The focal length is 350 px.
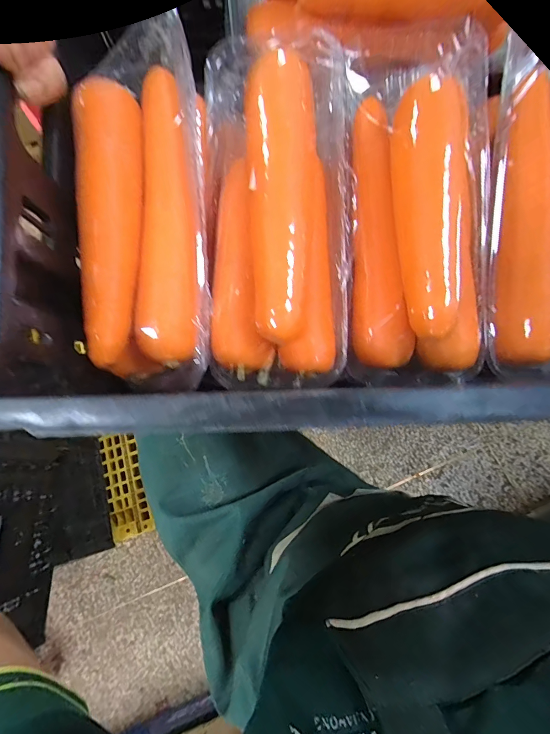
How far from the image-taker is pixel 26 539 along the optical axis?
68.8cm

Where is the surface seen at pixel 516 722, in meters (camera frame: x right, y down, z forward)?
(0.108, 0.159, 0.155)

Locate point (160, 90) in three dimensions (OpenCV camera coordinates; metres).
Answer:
(-0.070, -0.169, 0.212)

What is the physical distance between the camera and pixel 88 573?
1.277 meters

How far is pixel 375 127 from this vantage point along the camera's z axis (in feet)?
0.745

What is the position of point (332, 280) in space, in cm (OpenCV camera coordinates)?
(4.0, -5.9, 23.7)

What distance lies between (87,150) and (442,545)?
0.348 meters

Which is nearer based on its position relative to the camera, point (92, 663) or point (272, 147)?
point (272, 147)

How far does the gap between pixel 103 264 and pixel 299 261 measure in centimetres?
11.7

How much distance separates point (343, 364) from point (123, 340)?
14.0 centimetres

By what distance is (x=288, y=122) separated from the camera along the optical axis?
0.203 m

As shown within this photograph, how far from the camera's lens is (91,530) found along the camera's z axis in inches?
40.84

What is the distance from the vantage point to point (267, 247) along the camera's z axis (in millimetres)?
202

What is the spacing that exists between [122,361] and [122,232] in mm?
80

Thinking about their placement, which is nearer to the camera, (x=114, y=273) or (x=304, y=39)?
(x=114, y=273)

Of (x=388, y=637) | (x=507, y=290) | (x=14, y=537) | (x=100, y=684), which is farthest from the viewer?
(x=100, y=684)

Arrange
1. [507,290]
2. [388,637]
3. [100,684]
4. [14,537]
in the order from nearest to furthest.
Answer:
[388,637] < [507,290] < [14,537] < [100,684]

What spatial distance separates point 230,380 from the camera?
244 mm

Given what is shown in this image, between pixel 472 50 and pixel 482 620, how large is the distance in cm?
35.3

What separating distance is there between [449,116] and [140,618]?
5.134 feet

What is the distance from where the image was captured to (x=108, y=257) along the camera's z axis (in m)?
0.206

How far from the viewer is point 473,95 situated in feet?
0.752
